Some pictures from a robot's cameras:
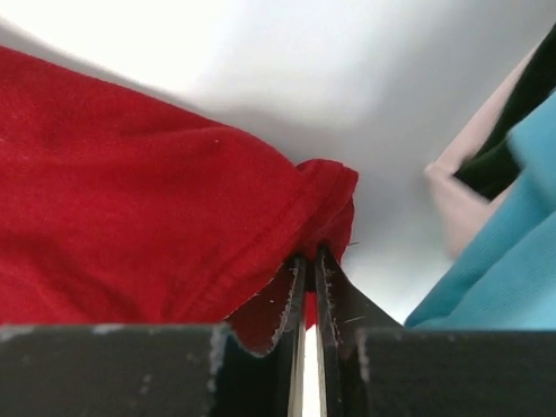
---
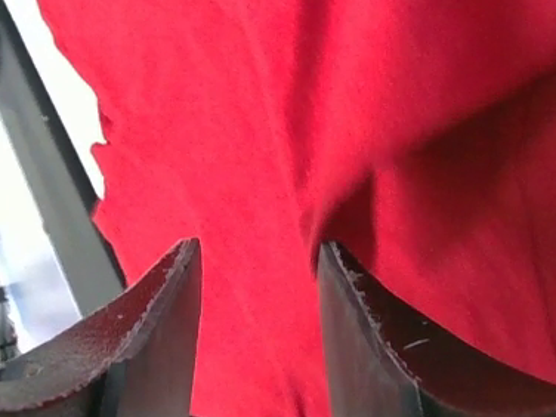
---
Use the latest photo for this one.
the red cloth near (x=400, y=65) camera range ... 141 mm
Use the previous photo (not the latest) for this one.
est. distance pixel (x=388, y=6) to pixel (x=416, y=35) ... 11 mm
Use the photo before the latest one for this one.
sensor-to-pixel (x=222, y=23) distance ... 123 mm
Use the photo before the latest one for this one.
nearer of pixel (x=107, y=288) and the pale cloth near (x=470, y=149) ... The pale cloth near (x=470, y=149)
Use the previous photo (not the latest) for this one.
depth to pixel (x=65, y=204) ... 133 mm
